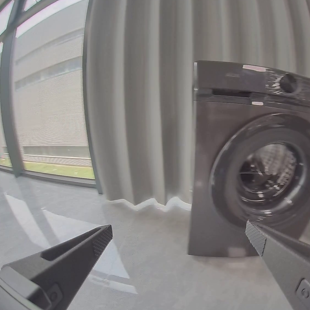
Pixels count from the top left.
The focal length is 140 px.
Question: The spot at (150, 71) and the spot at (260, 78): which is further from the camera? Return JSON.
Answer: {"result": "spot at (150, 71)"}

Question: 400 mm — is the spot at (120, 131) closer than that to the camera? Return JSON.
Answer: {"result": false}

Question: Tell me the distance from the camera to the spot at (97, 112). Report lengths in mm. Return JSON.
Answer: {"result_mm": 888}

